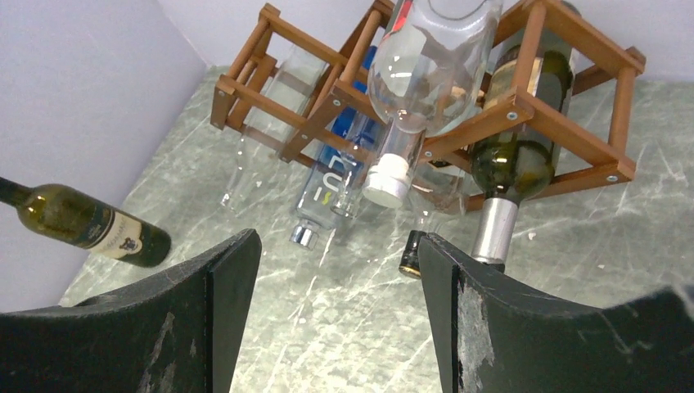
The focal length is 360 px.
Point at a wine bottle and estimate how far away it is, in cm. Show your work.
Pixel: (61, 213)
Edges: (74, 245), (90, 197)
Apparent size = √((90 - 74)² + (245 - 197)²) = 51 px
Real size ≈ 7.2 cm
Depth = focal length · real size / apparent size = 360 · 7.2 / 51 = 50.8 cm
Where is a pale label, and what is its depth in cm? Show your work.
Pixel: (119, 245)
Edges: (109, 256), (134, 220)
Apparent size = √((134 - 109)² + (256 - 220)²) = 44 px
Real size ≈ 6.6 cm
Depth = focal length · real size / apparent size = 360 · 6.6 / 44 = 54.0 cm
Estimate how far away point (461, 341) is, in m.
0.089
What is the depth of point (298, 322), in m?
0.487
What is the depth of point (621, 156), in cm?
27.5
